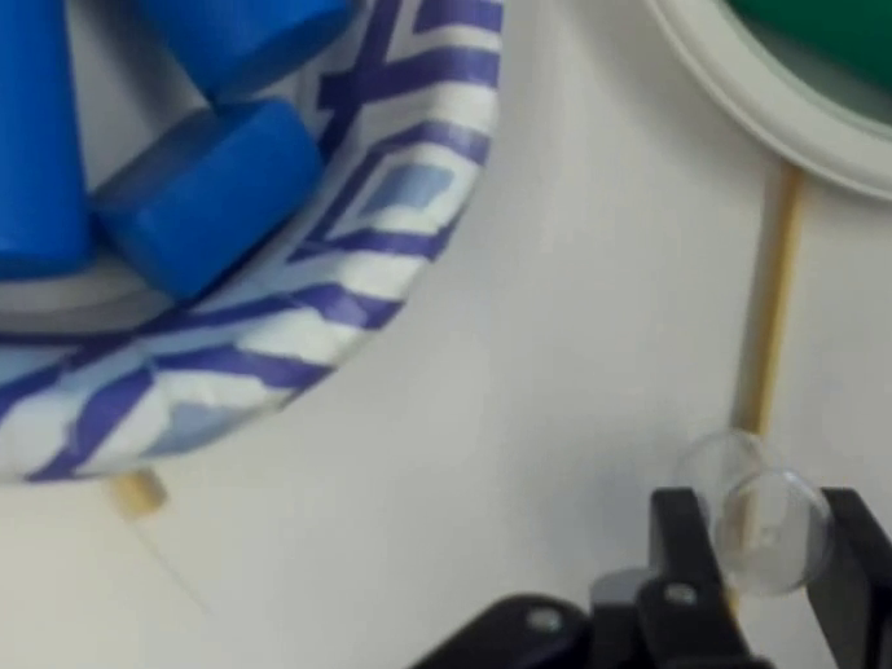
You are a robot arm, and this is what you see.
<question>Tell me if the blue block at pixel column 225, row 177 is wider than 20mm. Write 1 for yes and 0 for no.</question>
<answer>1</answer>
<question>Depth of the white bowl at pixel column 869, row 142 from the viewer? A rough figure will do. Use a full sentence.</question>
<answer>From the lens, the white bowl at pixel column 869, row 142 is about 189mm away.</answer>
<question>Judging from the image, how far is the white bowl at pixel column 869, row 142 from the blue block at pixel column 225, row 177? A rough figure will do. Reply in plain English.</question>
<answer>Straight-line distance, the white bowl at pixel column 869, row 142 to the blue block at pixel column 225, row 177: 121mm.</answer>
